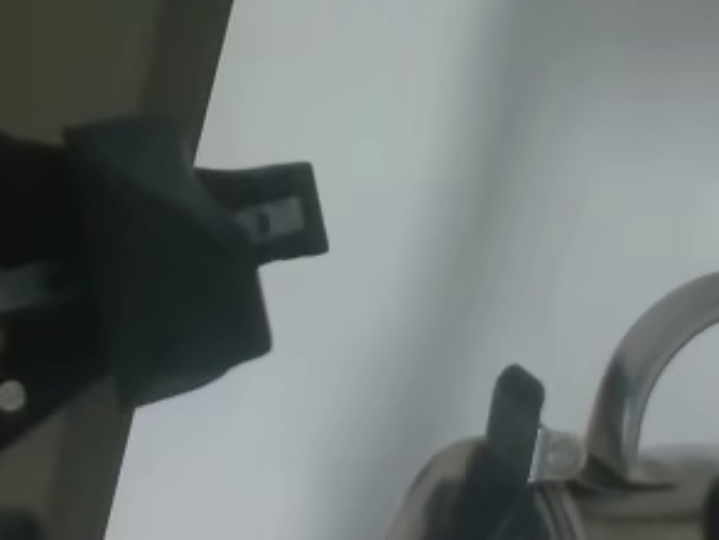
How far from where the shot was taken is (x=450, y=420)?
47.9cm

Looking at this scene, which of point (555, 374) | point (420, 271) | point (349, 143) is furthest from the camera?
point (349, 143)

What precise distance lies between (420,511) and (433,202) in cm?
26.2

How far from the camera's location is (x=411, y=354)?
1.681ft

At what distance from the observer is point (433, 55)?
54.3 centimetres

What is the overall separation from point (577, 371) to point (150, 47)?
2.111ft

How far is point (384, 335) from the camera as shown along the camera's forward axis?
53.4 centimetres

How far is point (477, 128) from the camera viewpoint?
1.651 feet

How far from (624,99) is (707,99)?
40mm

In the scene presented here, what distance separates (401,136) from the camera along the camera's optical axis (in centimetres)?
55.6

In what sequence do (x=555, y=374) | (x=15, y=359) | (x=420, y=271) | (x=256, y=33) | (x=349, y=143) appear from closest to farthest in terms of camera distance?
(x=15, y=359)
(x=555, y=374)
(x=420, y=271)
(x=349, y=143)
(x=256, y=33)

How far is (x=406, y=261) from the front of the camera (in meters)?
0.530

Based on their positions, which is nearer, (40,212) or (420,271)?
(40,212)

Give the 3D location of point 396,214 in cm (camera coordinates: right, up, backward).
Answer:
(1.4, 2.0, -54.4)

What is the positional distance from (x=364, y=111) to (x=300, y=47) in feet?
0.310

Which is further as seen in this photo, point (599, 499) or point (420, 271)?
point (420, 271)

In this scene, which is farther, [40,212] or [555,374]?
[555,374]

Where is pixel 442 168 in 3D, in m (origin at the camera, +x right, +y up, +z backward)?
(0.029, 0.036, -0.520)

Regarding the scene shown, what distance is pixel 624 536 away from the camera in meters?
0.243

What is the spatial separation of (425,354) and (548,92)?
0.325 feet

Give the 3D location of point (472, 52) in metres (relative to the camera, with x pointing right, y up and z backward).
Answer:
(0.040, 0.076, -0.517)

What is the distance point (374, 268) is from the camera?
1.810 ft

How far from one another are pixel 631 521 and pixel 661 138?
0.624 ft
